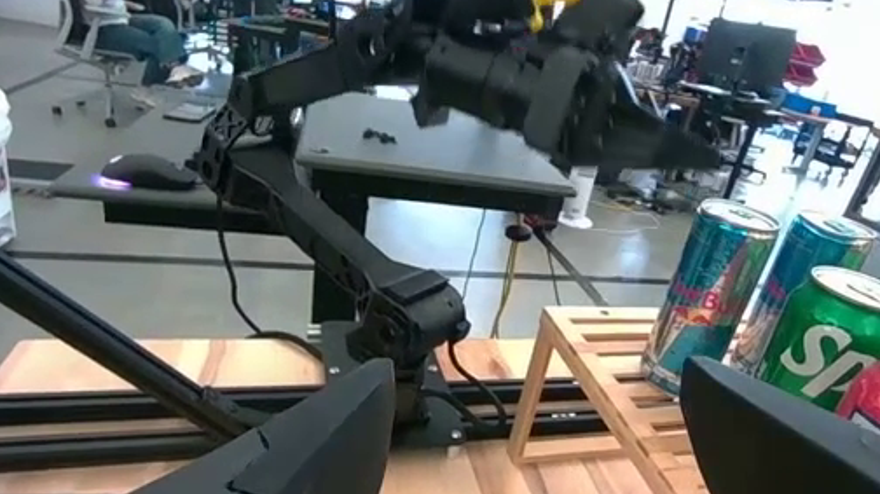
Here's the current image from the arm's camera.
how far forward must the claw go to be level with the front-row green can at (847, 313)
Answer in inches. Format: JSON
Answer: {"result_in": 7}
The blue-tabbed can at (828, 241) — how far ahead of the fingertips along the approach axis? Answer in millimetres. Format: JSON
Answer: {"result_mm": 264}
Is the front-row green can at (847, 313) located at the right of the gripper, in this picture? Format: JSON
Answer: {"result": true}
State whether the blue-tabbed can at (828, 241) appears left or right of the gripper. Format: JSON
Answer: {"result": "right"}
